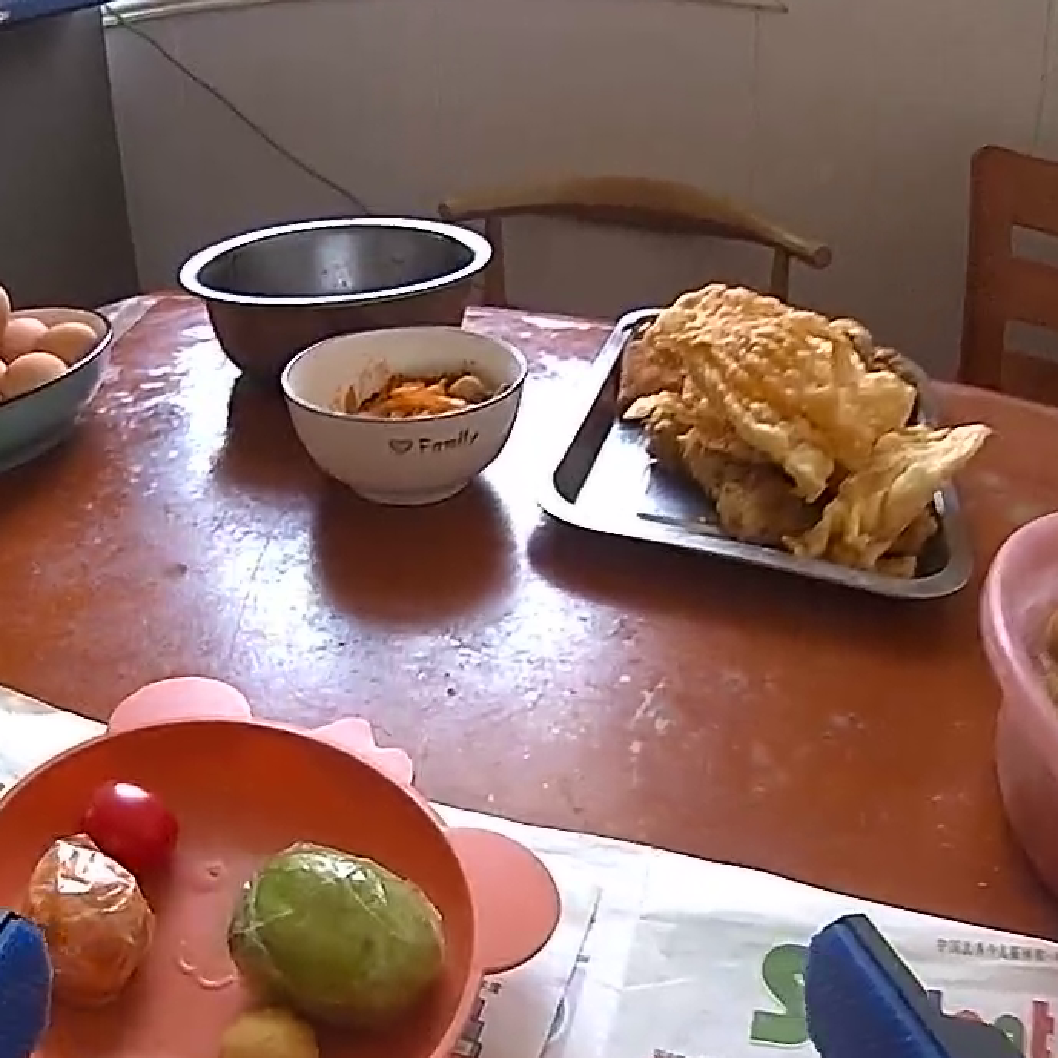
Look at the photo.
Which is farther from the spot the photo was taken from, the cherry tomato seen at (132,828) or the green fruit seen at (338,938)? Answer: the cherry tomato
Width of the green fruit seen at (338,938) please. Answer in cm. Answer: 5.3 cm
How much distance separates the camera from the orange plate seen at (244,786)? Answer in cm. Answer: 29.5 cm
